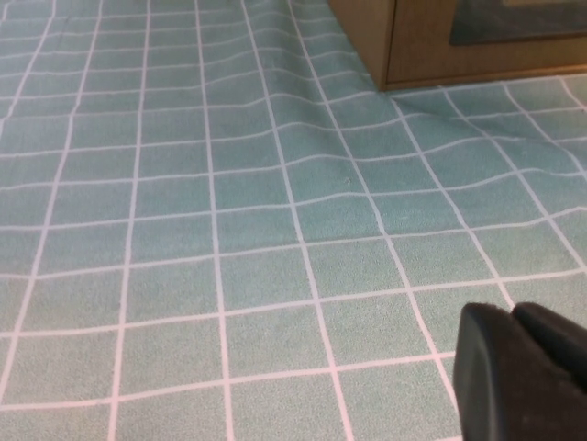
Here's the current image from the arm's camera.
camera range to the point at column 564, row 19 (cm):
41.6
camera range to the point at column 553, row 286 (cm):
28.2
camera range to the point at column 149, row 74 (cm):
44.7
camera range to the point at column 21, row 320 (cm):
26.5
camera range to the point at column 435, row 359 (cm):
25.0
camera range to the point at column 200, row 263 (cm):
29.3
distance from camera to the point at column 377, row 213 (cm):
32.2
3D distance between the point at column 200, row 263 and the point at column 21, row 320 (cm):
8.8
